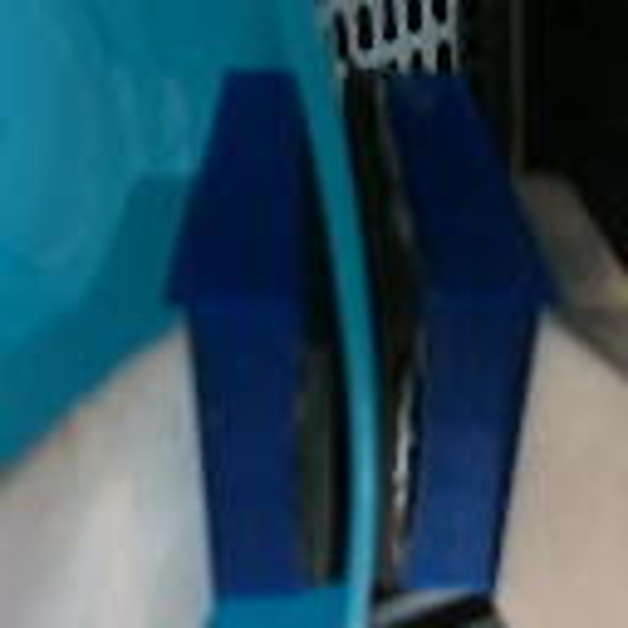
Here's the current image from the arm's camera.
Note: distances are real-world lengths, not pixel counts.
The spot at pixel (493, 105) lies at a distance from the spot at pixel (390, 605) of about nineteen centimetres.
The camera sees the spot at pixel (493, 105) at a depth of twenty-four centimetres.
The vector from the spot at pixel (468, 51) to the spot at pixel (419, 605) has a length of twenty centimetres.
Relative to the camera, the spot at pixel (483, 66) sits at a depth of twenty-three centimetres.
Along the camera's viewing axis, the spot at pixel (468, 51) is twenty-three centimetres out.
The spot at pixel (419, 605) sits thirty-one centimetres from the camera.
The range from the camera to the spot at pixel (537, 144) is twenty-three centimetres.
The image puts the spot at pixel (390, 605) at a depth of thirty-one centimetres.
